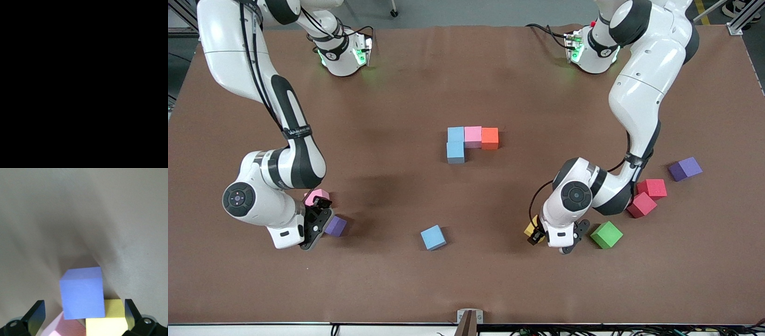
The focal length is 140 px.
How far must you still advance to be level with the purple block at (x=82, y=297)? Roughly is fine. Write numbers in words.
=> Twenty-one millimetres
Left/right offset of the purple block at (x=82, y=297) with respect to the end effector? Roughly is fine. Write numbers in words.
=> Four millimetres left
